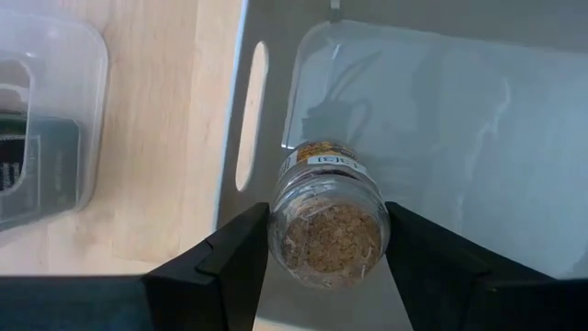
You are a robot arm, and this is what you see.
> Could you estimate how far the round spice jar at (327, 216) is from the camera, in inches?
3.3 inches.
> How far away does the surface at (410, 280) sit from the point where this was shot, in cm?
8.4 centimeters.
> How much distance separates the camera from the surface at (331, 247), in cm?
8.6 centimeters.
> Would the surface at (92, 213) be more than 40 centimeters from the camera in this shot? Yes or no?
No.
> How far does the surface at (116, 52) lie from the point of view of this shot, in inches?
7.0 inches.
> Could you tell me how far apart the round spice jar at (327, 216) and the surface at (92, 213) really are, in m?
0.179 meters.
